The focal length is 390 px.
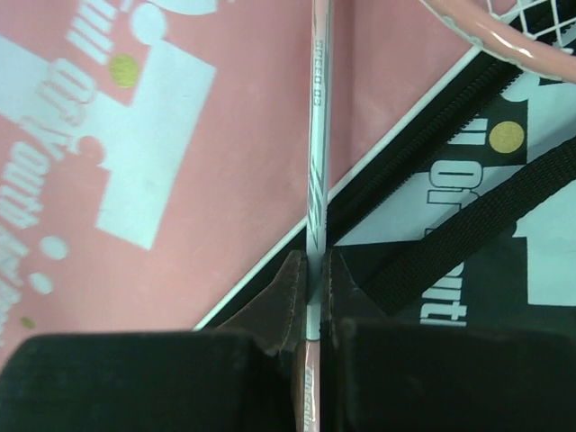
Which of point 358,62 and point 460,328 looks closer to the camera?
point 460,328

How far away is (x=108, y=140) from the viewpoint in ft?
0.50

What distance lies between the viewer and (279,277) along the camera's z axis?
11.4 cm

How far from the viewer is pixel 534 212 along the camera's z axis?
138 mm

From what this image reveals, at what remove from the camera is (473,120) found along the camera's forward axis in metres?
0.14

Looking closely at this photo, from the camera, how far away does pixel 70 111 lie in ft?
0.49

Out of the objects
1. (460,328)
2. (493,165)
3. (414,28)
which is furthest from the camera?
(493,165)

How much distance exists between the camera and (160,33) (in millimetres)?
135

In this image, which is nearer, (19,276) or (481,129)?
(481,129)

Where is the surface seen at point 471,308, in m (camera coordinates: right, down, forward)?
(0.075, 0.038, 0.154)

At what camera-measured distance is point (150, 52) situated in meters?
0.14

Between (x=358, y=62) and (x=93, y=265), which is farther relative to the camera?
(x=93, y=265)

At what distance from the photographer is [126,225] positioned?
165mm

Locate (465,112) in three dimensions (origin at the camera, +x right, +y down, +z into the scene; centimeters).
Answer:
(6.3, -3.6, 13.2)

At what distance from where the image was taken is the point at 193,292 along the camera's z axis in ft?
0.57

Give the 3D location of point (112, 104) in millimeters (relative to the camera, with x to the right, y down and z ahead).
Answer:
(-65, -41, 147)

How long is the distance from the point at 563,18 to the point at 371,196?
8.4cm

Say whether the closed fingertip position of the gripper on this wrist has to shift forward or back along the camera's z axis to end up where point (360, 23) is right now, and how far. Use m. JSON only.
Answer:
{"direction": "back", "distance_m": 0.028}

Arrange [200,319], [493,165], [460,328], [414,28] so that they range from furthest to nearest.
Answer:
[200,319]
[493,165]
[414,28]
[460,328]

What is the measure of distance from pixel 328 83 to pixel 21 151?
0.13m

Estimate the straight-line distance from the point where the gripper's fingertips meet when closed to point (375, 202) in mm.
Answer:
38

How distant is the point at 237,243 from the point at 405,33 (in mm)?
99

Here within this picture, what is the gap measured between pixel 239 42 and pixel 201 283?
10.0 centimetres

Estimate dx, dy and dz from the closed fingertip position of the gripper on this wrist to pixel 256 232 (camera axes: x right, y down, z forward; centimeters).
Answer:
(-1.7, -1.0, 0.8)

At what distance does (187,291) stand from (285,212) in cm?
6.0

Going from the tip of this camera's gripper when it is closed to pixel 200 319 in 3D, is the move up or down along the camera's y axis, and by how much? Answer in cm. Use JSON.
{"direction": "down", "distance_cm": 2.9}

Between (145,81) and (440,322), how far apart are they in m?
0.15
